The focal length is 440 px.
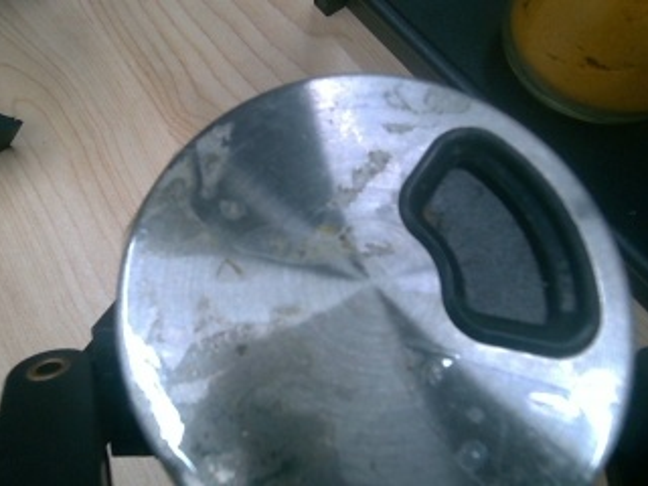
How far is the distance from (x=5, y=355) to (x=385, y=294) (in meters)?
0.16

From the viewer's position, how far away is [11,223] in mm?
175

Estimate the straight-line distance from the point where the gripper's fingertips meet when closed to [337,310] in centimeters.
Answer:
4.6

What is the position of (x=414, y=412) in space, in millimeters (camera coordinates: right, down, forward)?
(12, 24, 62)

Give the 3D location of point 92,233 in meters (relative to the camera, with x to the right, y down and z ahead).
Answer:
(-0.096, -0.004, 0.175)

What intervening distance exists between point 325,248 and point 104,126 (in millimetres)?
167

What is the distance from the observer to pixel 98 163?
0.19 metres

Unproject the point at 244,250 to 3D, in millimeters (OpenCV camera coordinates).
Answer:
(-13, 1, 69)

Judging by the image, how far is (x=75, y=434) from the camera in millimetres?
58

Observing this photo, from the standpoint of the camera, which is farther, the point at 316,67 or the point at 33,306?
the point at 316,67

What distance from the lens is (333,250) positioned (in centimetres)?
7.0

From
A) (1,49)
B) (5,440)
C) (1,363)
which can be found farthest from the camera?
(1,49)

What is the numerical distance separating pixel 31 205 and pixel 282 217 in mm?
160

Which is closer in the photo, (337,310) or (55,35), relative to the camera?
(337,310)

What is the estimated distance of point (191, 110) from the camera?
19.6 cm

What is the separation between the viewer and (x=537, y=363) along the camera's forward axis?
6.5cm

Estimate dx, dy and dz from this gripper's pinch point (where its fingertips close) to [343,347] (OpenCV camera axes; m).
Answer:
(0.003, 0.009, -0.047)

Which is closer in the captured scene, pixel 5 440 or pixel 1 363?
pixel 5 440

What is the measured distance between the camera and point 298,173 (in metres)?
0.07

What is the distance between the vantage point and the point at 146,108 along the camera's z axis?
0.20 m

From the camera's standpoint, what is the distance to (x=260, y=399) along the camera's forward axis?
0.201 ft

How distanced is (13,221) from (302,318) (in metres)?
0.17

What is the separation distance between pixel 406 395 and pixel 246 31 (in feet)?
0.66

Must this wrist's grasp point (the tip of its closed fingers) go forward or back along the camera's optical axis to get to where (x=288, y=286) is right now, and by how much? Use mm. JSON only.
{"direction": "back", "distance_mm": 45}

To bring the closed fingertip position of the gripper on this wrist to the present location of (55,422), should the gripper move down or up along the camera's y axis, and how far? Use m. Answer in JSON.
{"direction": "down", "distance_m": 0.019}

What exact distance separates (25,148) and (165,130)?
6.3 centimetres

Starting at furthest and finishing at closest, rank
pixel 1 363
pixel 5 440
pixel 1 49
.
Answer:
pixel 1 49, pixel 1 363, pixel 5 440
